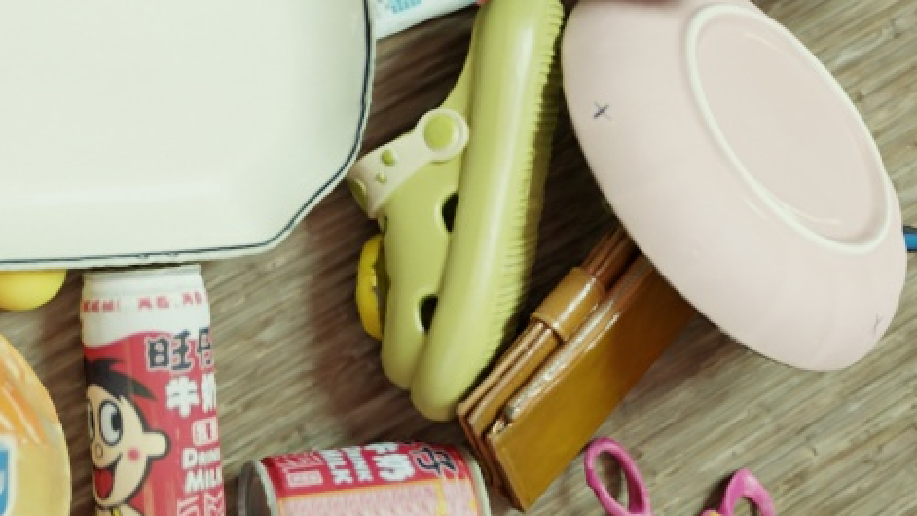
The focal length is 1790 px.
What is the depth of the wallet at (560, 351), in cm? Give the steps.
Edges: (661, 277), (489, 481)
Actual span ≈ 11.4 cm
Span in pixels = √((661 − 489)² + (481 − 277)²) = 267 px
Depth = focal length × actual span ÷ span in pixels = 1790 × 11.4 ÷ 267 = 76.4 cm
